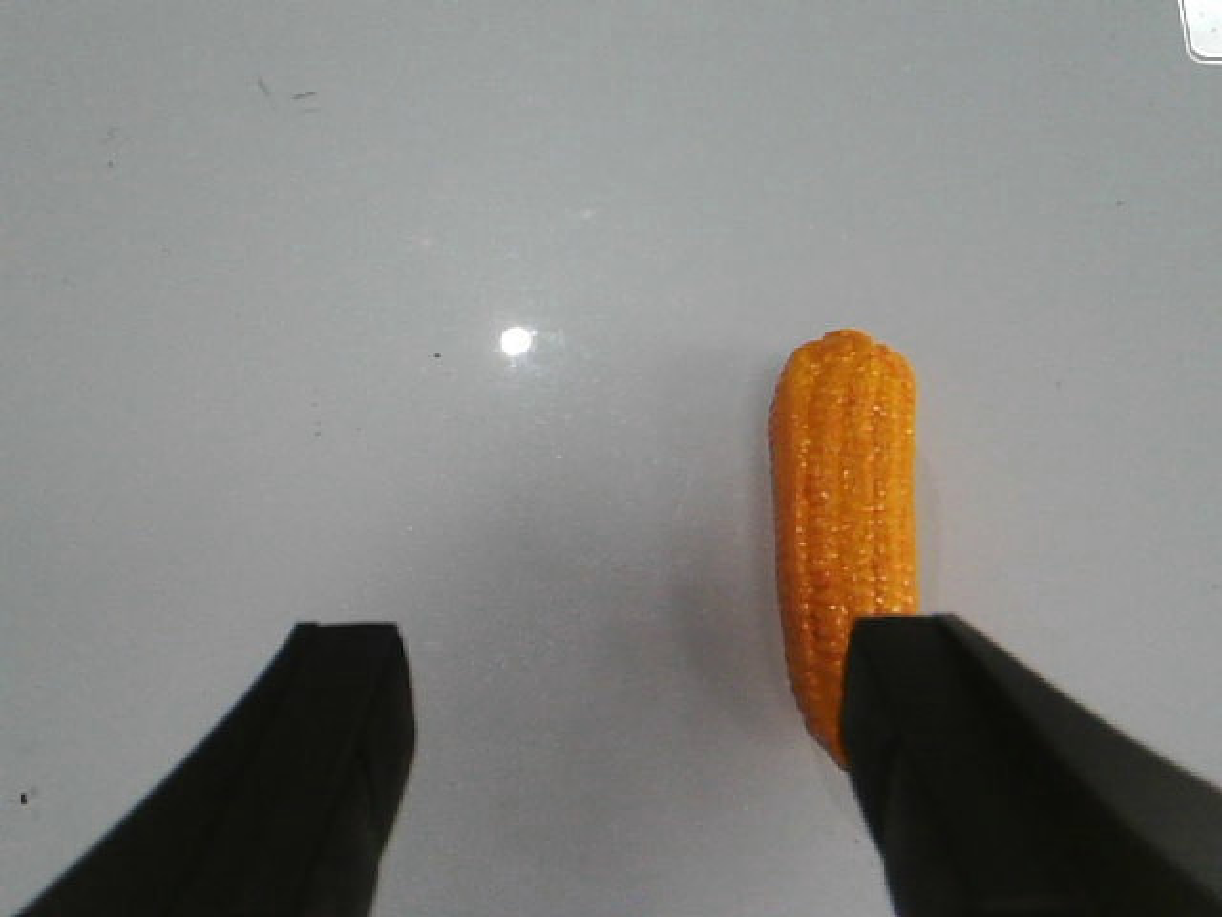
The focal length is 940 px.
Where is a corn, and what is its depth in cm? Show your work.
Location: (842, 419)
Edge pixels: (775, 548), (914, 547)
Span in pixels = √((914 - 775)² + (548 - 547)²) = 139 px
Physical span ≈ 4.1 cm
Distance = focal length × physical span / span in pixels = 940 × 4.1 / 139 = 27.7 cm
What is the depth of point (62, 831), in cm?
31.0
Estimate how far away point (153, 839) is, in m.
0.077
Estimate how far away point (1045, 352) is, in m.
0.343
